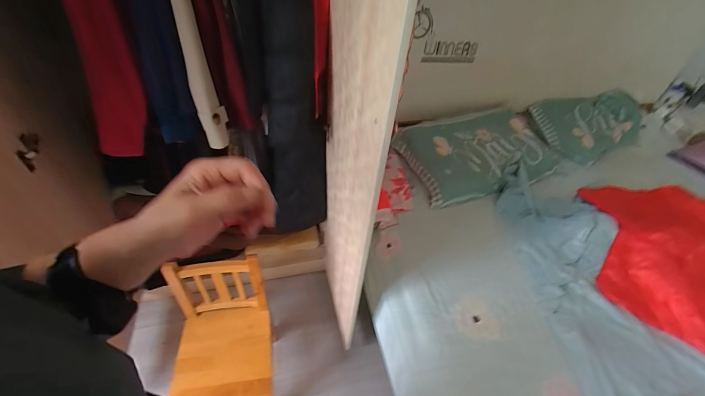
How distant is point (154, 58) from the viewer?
805mm

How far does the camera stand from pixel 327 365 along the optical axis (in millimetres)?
1267

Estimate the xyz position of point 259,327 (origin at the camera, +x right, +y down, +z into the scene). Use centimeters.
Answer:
(-29.4, 40.9, 108.3)

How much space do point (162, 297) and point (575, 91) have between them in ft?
7.01

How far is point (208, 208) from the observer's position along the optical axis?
0.984ft

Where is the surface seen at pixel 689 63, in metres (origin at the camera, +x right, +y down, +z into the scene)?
(1.619, -0.647, 1.645)

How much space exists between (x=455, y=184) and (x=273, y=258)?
2.616 ft

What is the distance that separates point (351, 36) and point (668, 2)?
168.4cm

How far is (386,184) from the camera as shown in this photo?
4.447 ft

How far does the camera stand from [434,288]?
110.9 cm

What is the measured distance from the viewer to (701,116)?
5.450 feet

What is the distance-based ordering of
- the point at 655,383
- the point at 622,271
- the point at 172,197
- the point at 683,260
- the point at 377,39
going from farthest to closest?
the point at 622,271
the point at 683,260
the point at 655,383
the point at 377,39
the point at 172,197

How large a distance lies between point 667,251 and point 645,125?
0.94m

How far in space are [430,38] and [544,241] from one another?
2.734 feet

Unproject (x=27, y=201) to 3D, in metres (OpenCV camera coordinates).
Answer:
(-0.740, 0.007, 0.778)

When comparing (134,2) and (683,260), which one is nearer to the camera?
(134,2)

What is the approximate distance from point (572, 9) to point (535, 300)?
1.18 meters

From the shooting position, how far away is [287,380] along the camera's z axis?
1.24 metres

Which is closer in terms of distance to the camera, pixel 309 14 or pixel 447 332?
pixel 309 14

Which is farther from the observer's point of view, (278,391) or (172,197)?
(278,391)

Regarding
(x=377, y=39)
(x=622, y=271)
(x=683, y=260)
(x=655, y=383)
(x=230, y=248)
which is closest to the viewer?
(x=377, y=39)

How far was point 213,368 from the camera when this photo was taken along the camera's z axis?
1013 mm

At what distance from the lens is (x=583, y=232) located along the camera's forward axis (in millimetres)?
1174
